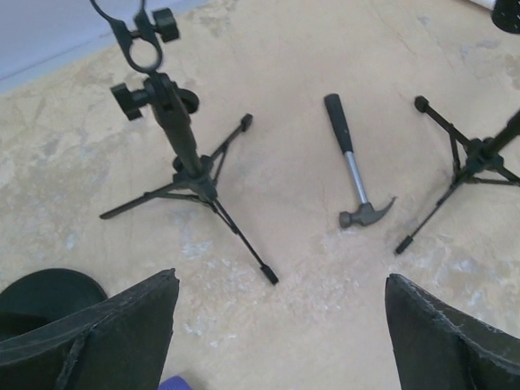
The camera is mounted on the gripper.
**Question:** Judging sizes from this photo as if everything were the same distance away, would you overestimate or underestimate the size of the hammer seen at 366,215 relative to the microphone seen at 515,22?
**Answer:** underestimate

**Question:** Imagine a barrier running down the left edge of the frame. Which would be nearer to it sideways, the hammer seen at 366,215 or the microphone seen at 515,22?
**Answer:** the hammer

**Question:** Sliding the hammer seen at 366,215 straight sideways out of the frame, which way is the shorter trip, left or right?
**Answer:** right

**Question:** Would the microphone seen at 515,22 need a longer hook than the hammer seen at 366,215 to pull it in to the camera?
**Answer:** no

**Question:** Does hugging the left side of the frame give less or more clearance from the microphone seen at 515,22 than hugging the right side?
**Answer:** more

